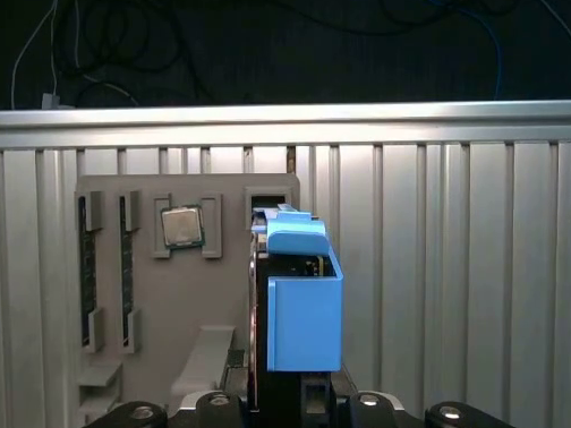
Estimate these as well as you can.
Question: Please tell me the depth of the point at (346, 126) as seen from the camera. Answer in metres. Digits only.
Answer: 0.414

Question: Estimate the camera's range to the disk at (304, 310). Answer in metres. Digits only.
Answer: 0.111

Question: Length of the straight line joining the grey holder plate at (186, 306) and the disk at (304, 310)? Answer in metres. Digits only.
Answer: 0.326

Question: Find the depth of the point at (375, 145). Answer in metres. Digits only.
Answer: 0.418

Question: Find the depth of the grey holder plate at (186, 306). Answer in metres. Digits only.
Answer: 0.416

Question: How far do you reckon the point at (346, 126) is from the ribbed bench at (463, 282)? Answer in metres. Digits only.
Answer: 0.182

